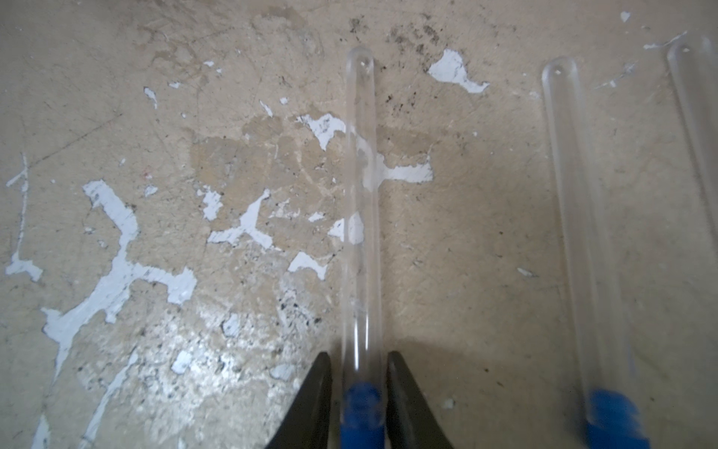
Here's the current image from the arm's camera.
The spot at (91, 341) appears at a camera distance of 10.0 centimeters.
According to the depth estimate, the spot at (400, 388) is 7.5 centimeters from the camera.
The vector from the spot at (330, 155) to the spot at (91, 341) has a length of 12.1 centimeters.
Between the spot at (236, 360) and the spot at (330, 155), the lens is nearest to the spot at (236, 360).
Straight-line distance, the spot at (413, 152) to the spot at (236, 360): 11.3 centimeters.
